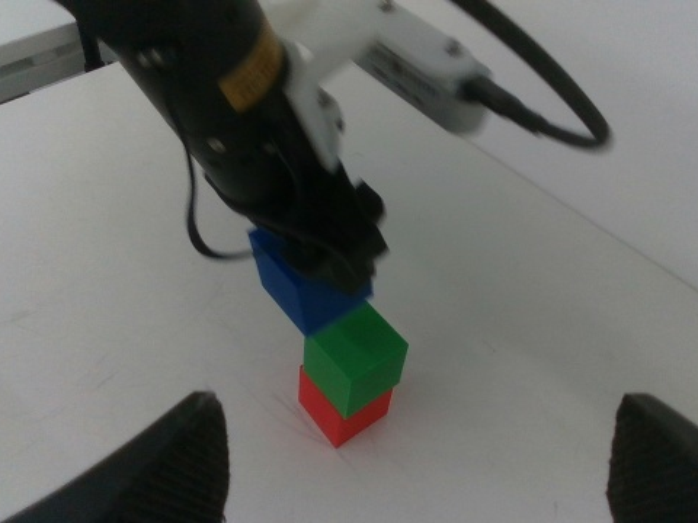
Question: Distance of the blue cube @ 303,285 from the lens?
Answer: 13.3 in.

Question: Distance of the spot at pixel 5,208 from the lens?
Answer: 24.0 in.

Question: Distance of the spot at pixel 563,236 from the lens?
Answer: 26.1 in.

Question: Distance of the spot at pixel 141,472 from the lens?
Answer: 3.4 in.

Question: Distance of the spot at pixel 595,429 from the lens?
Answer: 20.3 in.

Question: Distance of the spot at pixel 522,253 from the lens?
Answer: 25.1 in.

